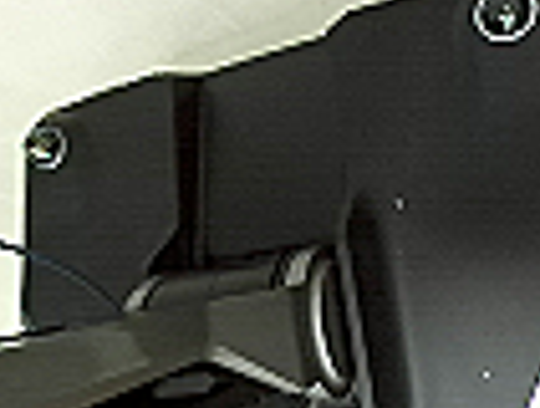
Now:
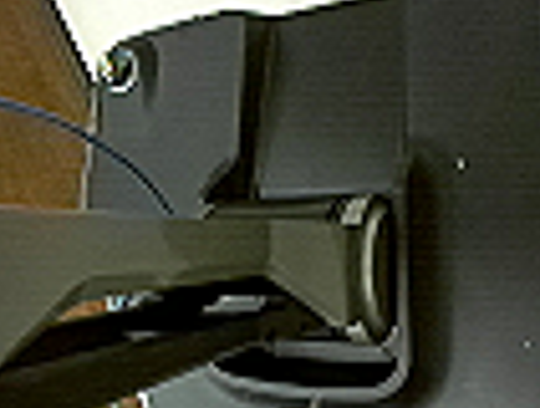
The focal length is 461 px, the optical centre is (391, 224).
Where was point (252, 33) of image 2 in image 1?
[180, 95]
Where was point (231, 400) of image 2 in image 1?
out of view
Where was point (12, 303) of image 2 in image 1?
out of view
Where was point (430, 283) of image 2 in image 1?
[384, 327]
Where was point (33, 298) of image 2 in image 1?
out of view
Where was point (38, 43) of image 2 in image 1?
out of view
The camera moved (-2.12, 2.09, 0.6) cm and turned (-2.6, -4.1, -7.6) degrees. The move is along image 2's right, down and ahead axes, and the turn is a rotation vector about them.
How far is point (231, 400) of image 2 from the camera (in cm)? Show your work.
Same point in image 1: out of view, so can't triangulate
Depth by eye ≈ 45.4 cm
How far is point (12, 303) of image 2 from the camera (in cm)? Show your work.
Same point in image 1: out of view, so can't triangulate
Depth by eye ≈ 14.0 cm
